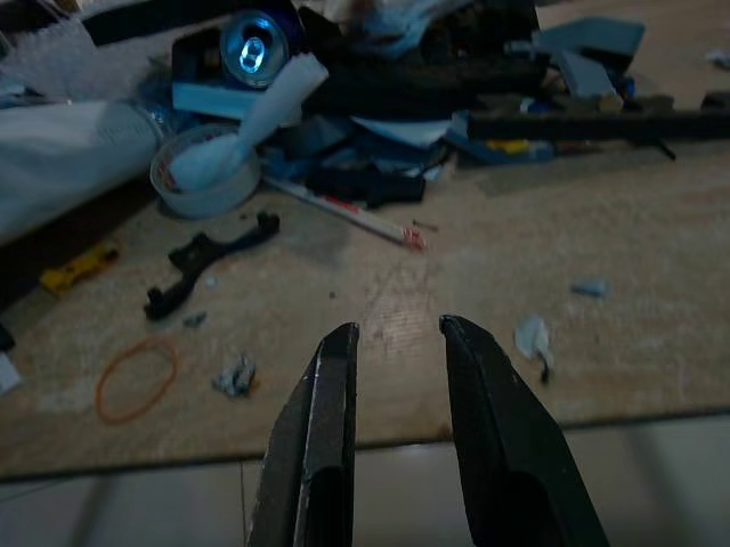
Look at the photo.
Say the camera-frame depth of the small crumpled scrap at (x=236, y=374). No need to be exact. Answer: ~0.23 metres.
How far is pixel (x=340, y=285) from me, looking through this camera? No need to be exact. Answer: ~0.28 metres.
